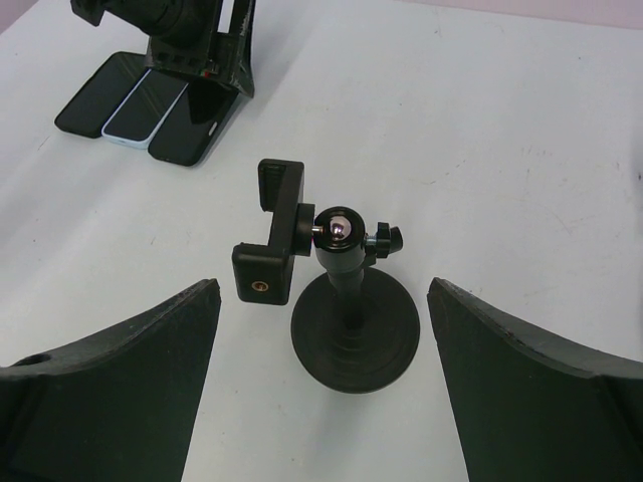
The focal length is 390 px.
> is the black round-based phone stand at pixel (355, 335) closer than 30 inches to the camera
yes
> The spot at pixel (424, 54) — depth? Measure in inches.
20.1 inches
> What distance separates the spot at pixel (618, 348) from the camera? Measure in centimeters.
32.1 centimeters
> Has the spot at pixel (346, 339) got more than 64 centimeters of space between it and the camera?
no
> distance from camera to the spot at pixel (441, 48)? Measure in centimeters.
51.2 centimeters
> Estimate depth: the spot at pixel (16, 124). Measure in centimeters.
53.0 centimeters
